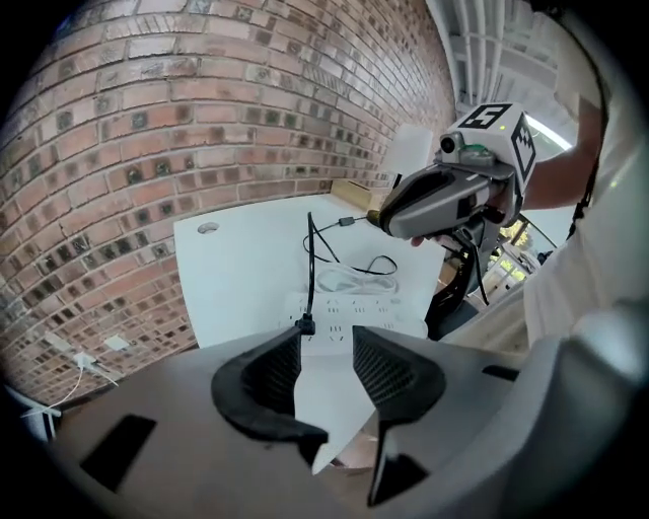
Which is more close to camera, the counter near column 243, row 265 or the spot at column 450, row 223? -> That's the spot at column 450, row 223.
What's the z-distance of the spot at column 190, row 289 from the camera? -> That's 216 mm.
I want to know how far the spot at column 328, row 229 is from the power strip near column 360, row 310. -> Looks like 283 mm.
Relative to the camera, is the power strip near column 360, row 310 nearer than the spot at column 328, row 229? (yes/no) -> Yes.
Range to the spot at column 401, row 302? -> That's 255 mm.
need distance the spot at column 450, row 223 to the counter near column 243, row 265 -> About 330 mm apart.
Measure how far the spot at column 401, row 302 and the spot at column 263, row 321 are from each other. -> Around 236 mm, point to point.
